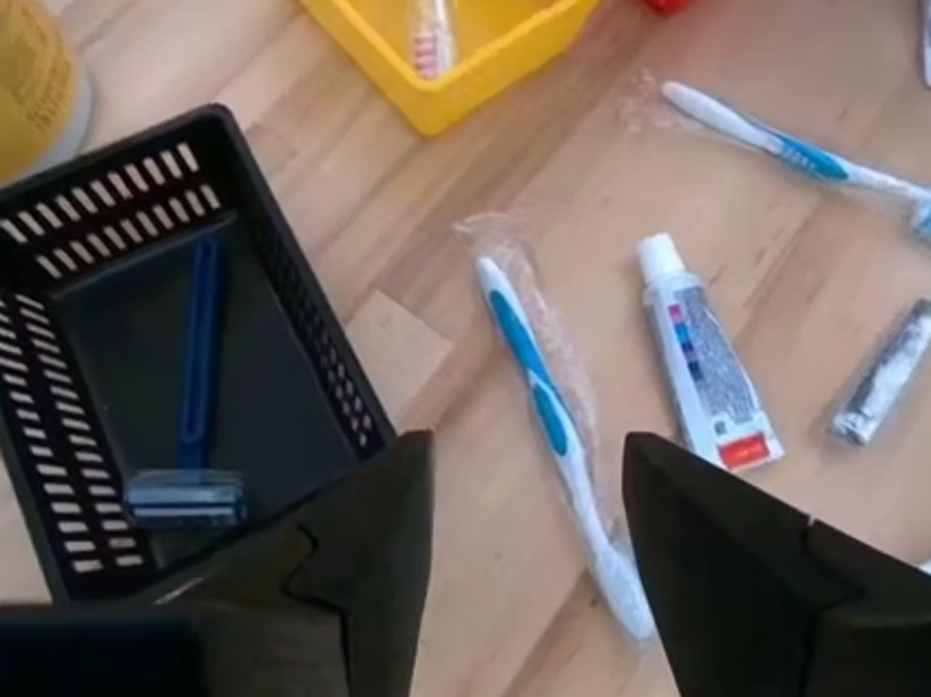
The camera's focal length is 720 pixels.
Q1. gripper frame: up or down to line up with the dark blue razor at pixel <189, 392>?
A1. down

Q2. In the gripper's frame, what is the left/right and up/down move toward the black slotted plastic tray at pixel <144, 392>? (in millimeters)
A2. 139 millimeters left, 59 millimeters down

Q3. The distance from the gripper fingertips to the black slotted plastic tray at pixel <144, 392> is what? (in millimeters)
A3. 221 millimeters

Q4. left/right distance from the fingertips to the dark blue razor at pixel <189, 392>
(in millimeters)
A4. 119 millimeters left

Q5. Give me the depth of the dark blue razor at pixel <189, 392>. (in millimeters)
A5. 277 millimeters

